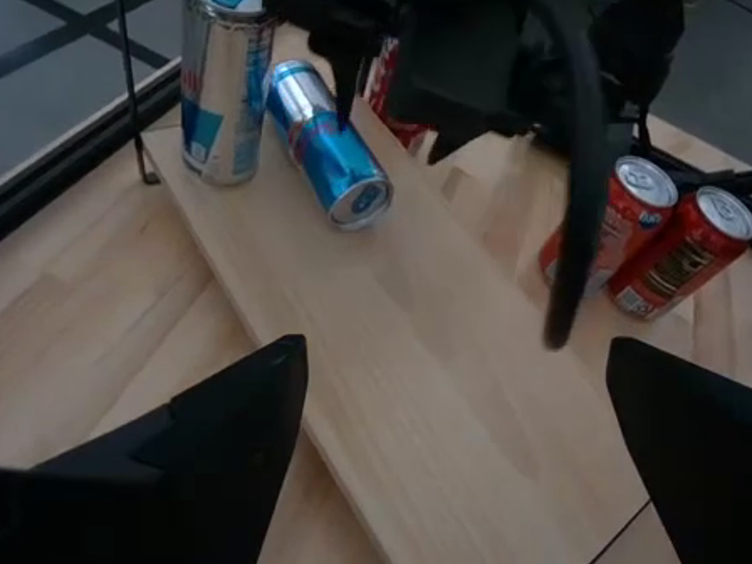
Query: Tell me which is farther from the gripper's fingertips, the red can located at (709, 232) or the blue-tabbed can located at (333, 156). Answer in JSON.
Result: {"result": "red can"}
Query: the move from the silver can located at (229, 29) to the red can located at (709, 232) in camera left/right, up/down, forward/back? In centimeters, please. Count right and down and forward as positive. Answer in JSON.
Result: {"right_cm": 33.0, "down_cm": 10.5, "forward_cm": 11.6}
